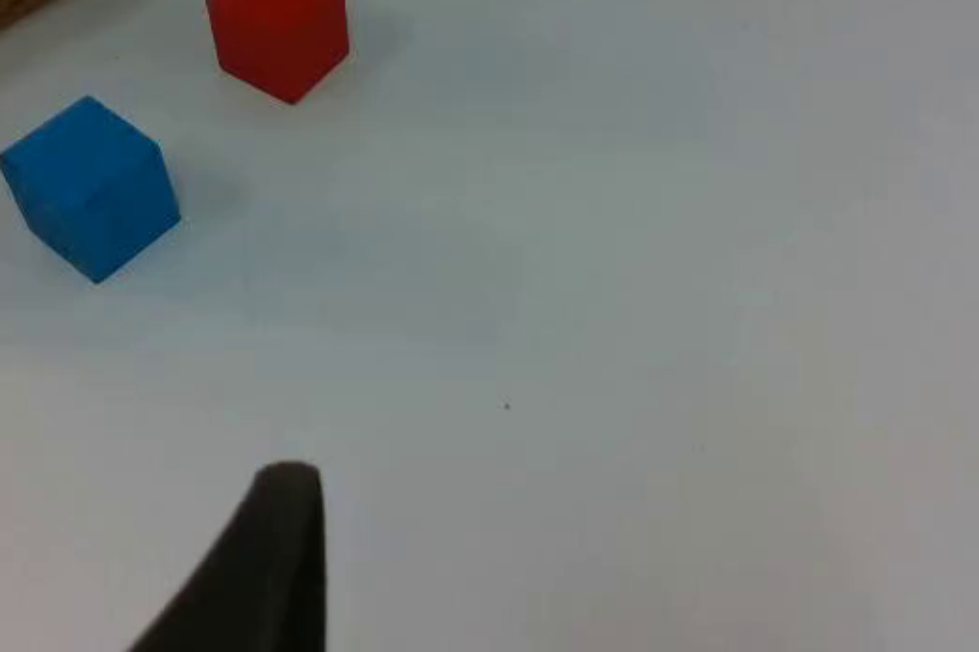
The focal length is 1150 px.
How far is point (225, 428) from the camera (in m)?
0.45
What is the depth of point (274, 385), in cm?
45.8
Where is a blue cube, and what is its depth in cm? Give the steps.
Pixel: (87, 179)
Edge pixels: (47, 121), (139, 252)
Apparent size = sqrt((139 - 47)**2 + (252 - 121)**2) = 160 px
Physical size ~ 6.8 cm
Depth = focal length * physical size / apparent size = 1150 * 6.8 / 160 = 48.9 cm
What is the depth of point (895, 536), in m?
0.40
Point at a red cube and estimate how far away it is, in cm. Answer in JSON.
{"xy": [276, 12], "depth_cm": 53.8}
